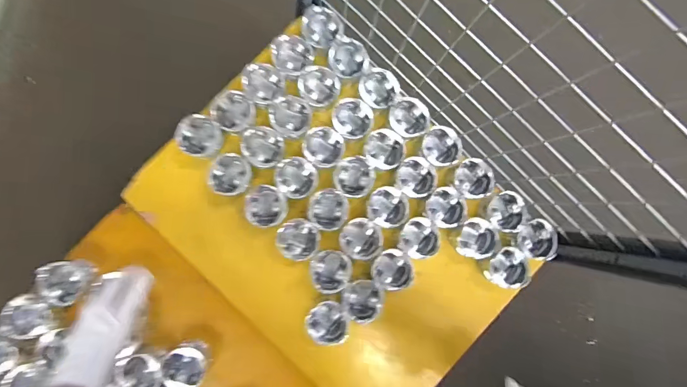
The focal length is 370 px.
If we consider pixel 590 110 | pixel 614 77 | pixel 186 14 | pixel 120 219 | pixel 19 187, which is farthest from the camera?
pixel 186 14

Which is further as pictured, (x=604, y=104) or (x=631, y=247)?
(x=631, y=247)

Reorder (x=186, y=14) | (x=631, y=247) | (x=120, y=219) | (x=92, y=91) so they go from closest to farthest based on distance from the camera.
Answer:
(x=631, y=247), (x=120, y=219), (x=92, y=91), (x=186, y=14)

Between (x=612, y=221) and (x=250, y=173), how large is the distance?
55.5 centimetres

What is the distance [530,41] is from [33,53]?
120.4 cm

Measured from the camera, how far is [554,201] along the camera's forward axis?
2.005ft

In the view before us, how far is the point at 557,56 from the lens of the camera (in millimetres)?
379

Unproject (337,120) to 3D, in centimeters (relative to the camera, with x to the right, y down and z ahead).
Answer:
(-1.2, -12.9, 65.4)

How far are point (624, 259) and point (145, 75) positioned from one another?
131.3 centimetres

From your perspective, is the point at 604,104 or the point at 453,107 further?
the point at 453,107

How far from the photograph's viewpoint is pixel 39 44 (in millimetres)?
984

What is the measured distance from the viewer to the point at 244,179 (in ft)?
2.078

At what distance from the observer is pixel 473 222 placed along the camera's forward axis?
671 mm

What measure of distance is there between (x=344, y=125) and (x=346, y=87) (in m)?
0.108

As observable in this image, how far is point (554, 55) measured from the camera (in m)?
0.382

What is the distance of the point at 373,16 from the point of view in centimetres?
58.4

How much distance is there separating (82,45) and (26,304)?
76.6cm

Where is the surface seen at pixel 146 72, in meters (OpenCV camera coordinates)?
(-0.641, -0.393, 1.175)

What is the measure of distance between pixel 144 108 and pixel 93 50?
0.210 meters

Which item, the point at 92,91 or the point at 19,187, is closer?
the point at 19,187

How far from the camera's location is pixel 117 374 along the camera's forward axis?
1.981 feet

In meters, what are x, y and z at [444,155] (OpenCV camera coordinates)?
(0.187, -0.072, 0.696)

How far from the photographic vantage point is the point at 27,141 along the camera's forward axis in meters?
0.931
